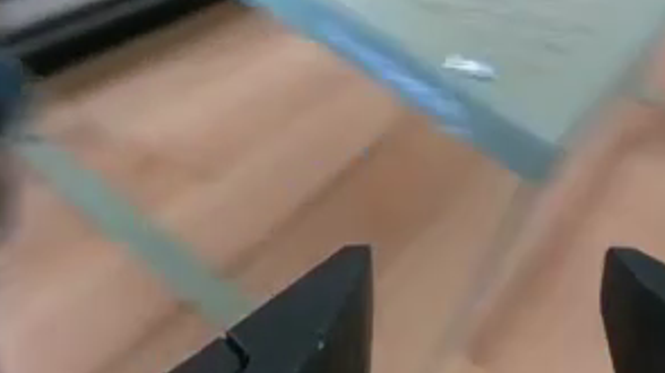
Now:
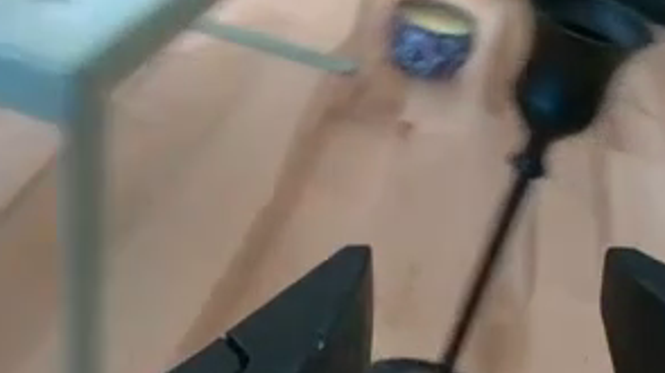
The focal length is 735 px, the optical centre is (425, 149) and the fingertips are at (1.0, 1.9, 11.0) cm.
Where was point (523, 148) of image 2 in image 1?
out of view
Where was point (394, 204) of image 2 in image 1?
out of view
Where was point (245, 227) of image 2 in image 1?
[539, 232]
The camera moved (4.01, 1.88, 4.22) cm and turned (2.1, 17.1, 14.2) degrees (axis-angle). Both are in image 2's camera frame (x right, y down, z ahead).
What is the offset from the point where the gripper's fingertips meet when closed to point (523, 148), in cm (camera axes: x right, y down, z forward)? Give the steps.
In image 1: out of view, so can't triangulate
Depth ≈ 20.8 cm
Right of the camera = (x - centre x) · depth / focal length = (523 - 425) · 20.8 / 735 = 2.8 cm
Down from the camera = (y - centre y) · depth / focal length = (148 - 149) · 20.8 / 735 = 0.0 cm
Offset = (right, down, depth) - fingertips = (2.8, 0.0, 20.8) - (1.0, 1.9, 11.0) = (1.8, -1.9, 9.8) cm
Is that point where the fingertips would close? no
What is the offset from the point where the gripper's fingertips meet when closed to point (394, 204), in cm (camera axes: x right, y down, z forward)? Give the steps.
In image 1: out of view, so can't triangulate
Depth ≈ 37.4 cm
Right of the camera = (x - centre x) · depth / focal length = (394 - 425) · 37.4 / 735 = -1.6 cm
Down from the camera = (y - centre y) · depth / focal length = (204 - 149) · 37.4 / 735 = 2.8 cm
Offset = (right, down, depth) - fingertips = (-1.6, 2.8, 37.4) - (1.0, 1.9, 11.0) = (-2.6, 0.9, 26.4) cm
Is that point where the fingertips would close? no
